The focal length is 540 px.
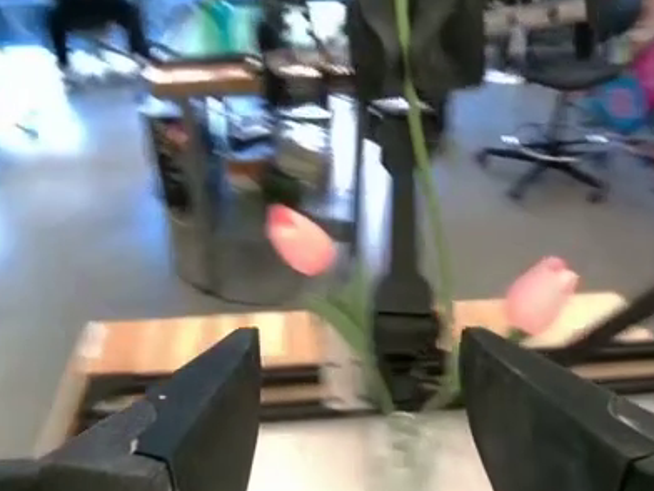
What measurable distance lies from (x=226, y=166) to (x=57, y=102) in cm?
217.6

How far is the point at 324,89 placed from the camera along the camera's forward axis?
32.7cm

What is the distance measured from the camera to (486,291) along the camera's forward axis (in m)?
2.084

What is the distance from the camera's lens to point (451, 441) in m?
0.594

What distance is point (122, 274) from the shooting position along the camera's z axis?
86.65 inches

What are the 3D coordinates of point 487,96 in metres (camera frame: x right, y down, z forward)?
(1.103, -1.025, 3.771)

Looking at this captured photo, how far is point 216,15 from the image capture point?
6.978 ft

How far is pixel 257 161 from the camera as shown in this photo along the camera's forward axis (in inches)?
87.31

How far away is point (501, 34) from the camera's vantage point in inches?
11.25

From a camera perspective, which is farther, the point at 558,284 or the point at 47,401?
the point at 47,401

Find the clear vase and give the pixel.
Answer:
(397,466)

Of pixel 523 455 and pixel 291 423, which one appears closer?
pixel 523 455

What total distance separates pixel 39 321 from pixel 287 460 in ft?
5.694

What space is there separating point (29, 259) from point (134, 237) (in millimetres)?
446

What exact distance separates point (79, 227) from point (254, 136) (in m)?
0.921

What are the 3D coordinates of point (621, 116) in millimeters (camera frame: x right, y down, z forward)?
(1596, -701, 2982)

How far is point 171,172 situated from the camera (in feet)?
8.096

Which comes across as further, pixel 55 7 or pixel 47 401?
pixel 55 7
